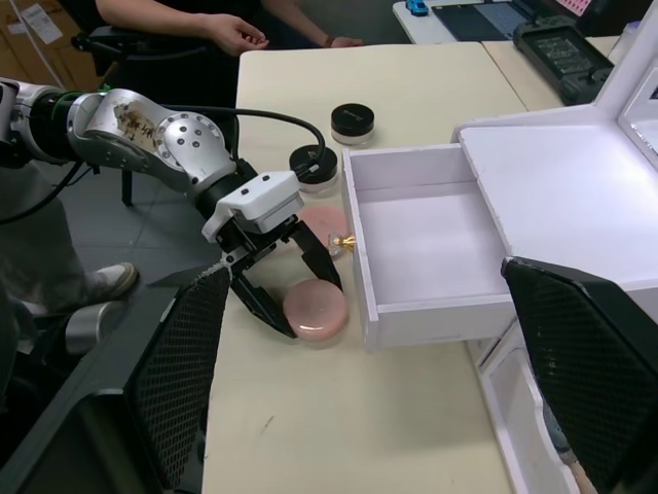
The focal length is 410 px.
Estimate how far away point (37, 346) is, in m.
0.426
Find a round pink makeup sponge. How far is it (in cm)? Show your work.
Pixel: (314, 304)
Edges: (302, 282), (331, 337)
Size in the image = √((331 − 302)² + (337 − 282)²) = 62 px
Real size ≈ 5.3 cm
Depth = focal length × real size ÷ size in the image = 410 × 5.3 ÷ 62 = 35.0 cm
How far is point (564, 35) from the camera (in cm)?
62.8
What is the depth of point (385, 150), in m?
0.310
